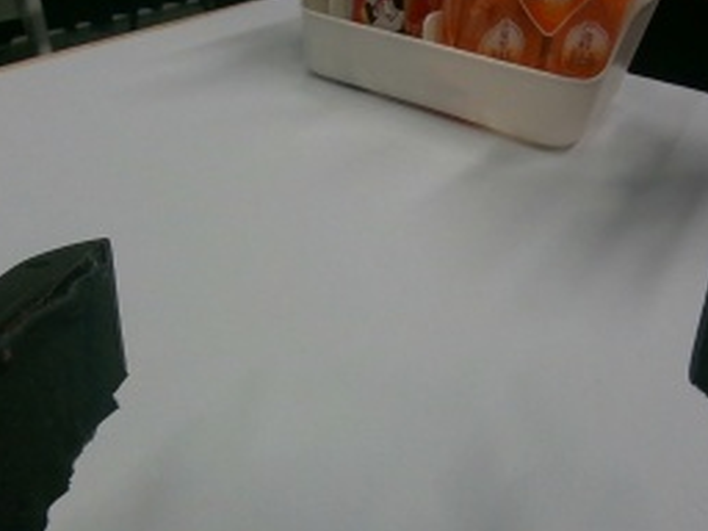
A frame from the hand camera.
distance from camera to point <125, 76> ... 44 cm.
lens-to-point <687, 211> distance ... 35 cm.
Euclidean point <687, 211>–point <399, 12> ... 23 cm.
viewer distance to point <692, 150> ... 41 cm.
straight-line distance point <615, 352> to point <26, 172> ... 31 cm.
